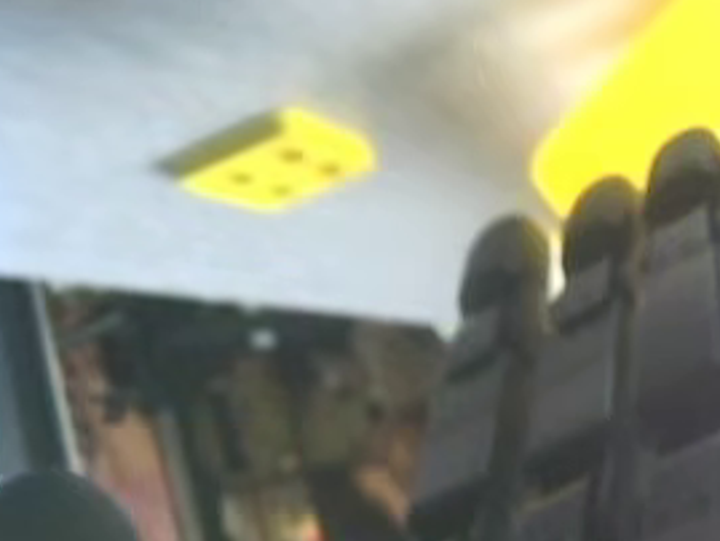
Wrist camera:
Input: depth from camera for the point at (52, 435)
Output: ~453 mm
Input: The point at (582, 132) — depth?
Output: ~213 mm
Input: I'd like the distance from the camera to the point at (231, 73).
Output: ~230 mm
Input: Which is at less depth: the point at (327, 87) or the point at (36, 54)?
Output: The point at (36, 54)
Input: The point at (194, 79) is how far from the camera?
Output: ~230 mm
Input: distance camera the point at (544, 84)
Output: ~264 mm
